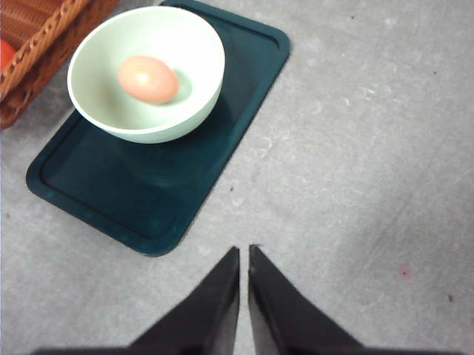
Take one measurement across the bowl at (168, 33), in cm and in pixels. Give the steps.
True size ≈ 13.5 cm
Edges: (72, 58), (220, 87)
Size in the image = sqrt((220 - 72)^2 + (87 - 58)^2) = 151 px
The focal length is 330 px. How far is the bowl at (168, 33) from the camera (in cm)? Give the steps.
Depth = focal length * true size / size in the image = 330 * 13.5 / 151 = 29.5 cm
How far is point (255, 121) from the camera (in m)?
0.331
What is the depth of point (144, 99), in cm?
31.0
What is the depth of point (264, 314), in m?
0.082
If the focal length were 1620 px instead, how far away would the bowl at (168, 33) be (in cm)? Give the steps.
Depth = focal length * true size / size in the image = 1620 * 13.5 / 151 = 144.8 cm
